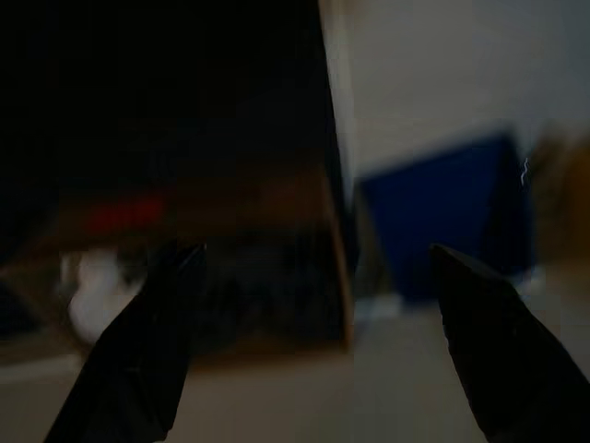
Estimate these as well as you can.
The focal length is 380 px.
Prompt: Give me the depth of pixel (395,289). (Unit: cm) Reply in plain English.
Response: From the lens, pixel (395,289) is about 86.3 centimeters away.

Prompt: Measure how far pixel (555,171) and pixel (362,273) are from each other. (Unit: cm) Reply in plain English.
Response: Measured point to point, pixel (555,171) and pixel (362,273) are 48.1 centimeters apart.

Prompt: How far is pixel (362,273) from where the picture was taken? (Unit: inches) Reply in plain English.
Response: Pixel (362,273) appears at a camera distance of 34.3 inches.

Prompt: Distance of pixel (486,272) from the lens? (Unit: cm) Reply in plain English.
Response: The depth of pixel (486,272) is 8.5 centimeters.

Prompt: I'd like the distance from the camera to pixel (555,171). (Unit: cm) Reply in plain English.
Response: The estimated depth of pixel (555,171) from the camera is 82.5 centimeters.

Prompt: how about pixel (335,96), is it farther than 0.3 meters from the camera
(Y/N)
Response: Y

